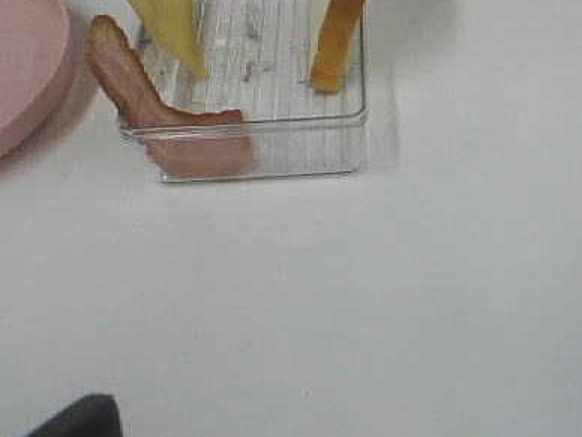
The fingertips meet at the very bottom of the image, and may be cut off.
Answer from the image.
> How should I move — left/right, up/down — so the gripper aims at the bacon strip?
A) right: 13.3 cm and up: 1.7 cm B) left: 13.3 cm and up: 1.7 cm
B
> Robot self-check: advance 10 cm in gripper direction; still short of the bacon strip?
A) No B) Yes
B
